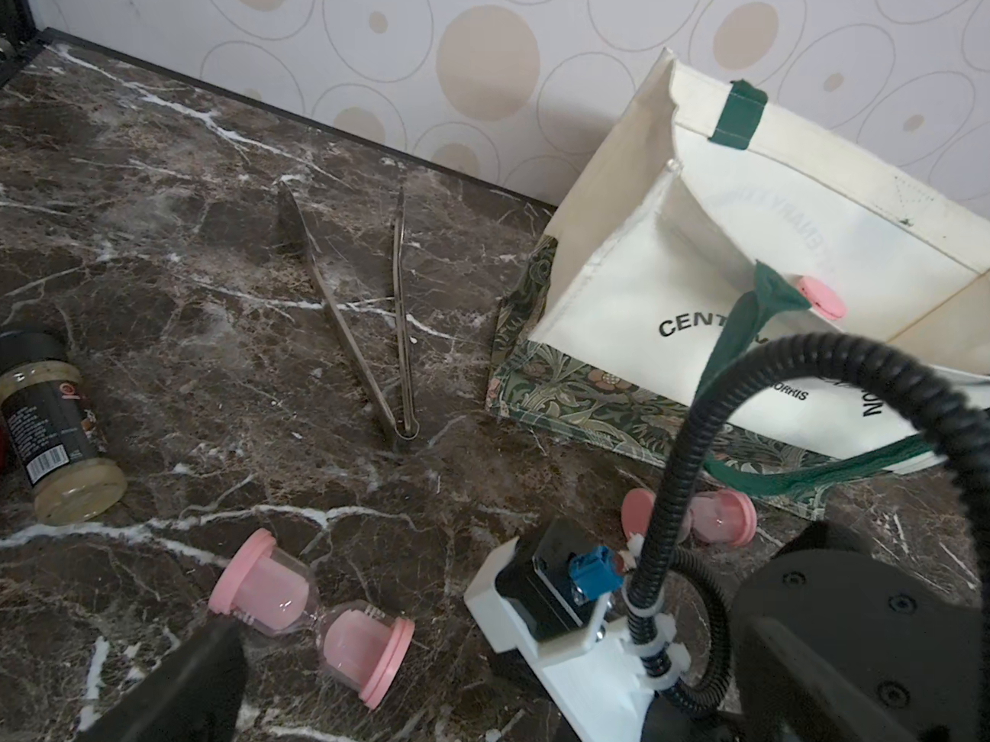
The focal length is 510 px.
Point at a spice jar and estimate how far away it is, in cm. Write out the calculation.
Location: (54, 433)
Edges: (10, 324), (89, 517)
Span in pixels = √((89 - 10)² + (517 - 324)²) = 209 px
Actual span ≈ 11.3 cm
Distance from the camera = focal length × actual span / span in pixels = 510 × 11.3 / 209 = 27.6 cm
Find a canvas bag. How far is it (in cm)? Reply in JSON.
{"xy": [675, 284], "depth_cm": 31.1}
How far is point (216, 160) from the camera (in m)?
0.455
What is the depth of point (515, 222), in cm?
55.8
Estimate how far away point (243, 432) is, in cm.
34.1
